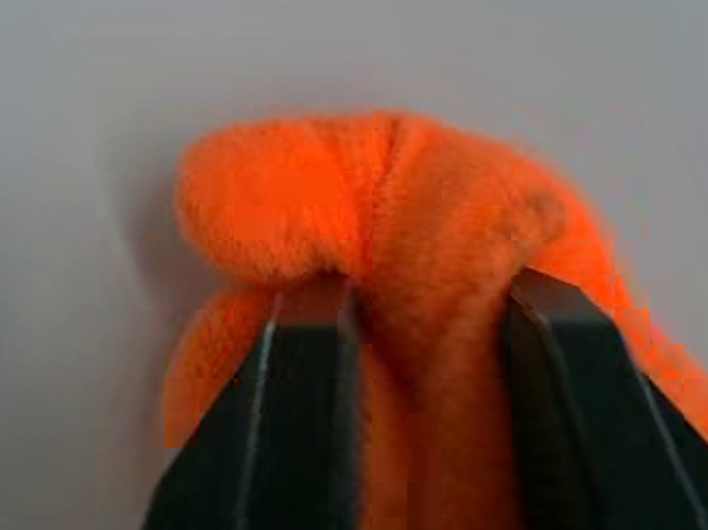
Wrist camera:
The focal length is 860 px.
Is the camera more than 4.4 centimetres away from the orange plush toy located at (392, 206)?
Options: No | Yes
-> Yes
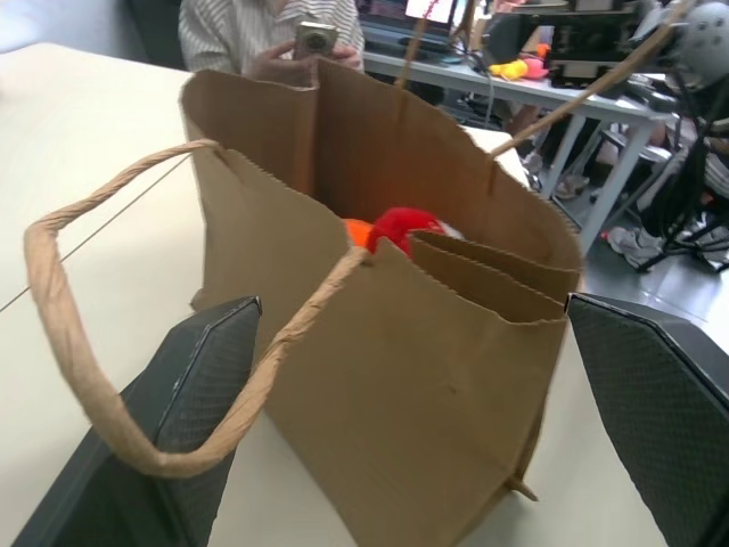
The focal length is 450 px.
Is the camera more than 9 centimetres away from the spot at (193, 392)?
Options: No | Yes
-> No
